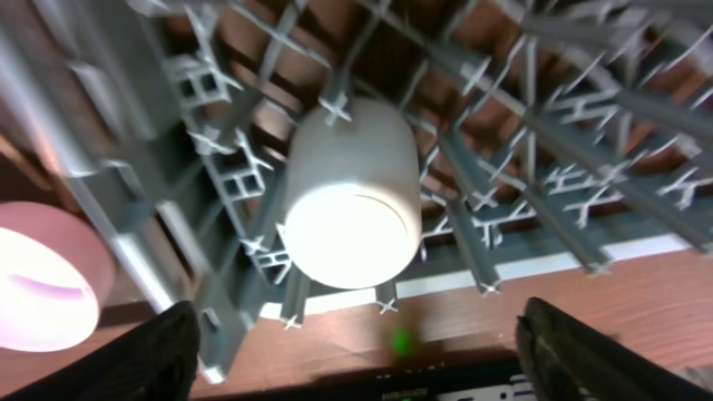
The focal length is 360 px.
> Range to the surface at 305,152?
about 6.6 in
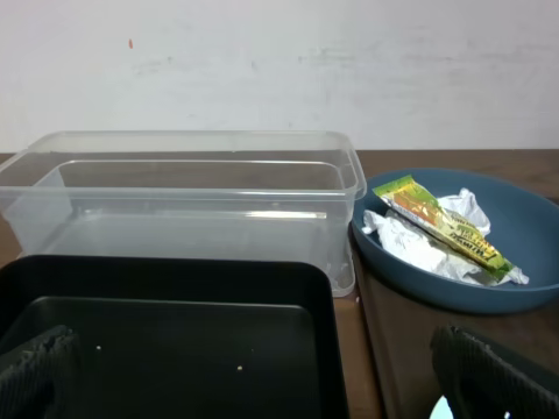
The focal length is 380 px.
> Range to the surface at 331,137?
about 15.0 in
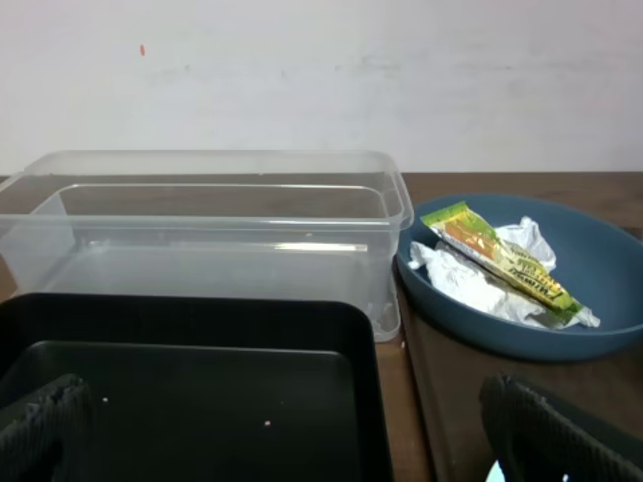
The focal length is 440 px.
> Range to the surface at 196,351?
about 12.6 in
